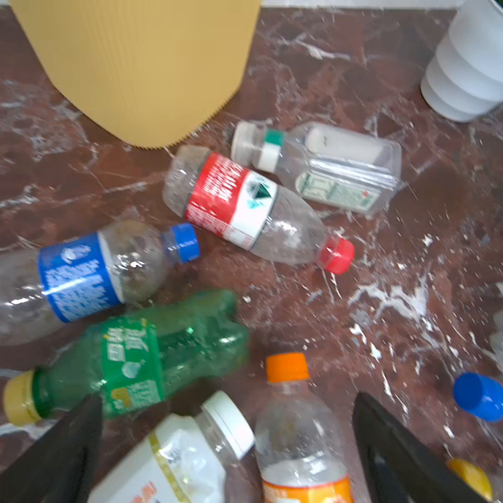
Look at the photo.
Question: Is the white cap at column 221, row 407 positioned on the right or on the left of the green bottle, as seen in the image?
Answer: right

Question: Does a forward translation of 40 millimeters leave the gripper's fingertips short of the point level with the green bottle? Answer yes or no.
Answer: yes

